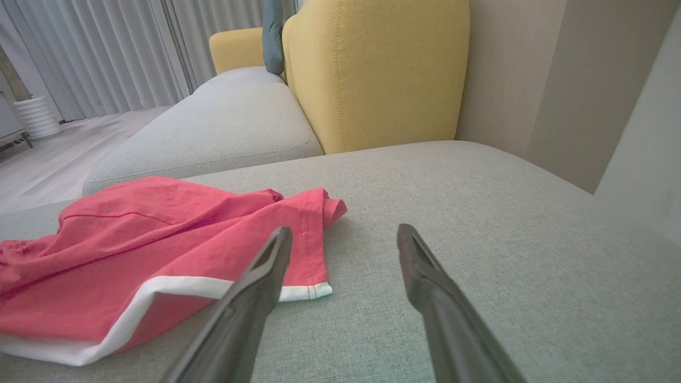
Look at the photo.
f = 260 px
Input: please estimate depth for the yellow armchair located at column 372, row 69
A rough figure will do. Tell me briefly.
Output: 505 mm.
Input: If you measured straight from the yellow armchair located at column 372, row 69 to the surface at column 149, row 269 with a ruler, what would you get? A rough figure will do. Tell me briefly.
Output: Best guess: 492 mm.
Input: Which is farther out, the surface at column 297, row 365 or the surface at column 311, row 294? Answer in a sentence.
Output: That would be the surface at column 311, row 294.
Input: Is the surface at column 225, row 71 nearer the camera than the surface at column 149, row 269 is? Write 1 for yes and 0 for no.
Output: 0
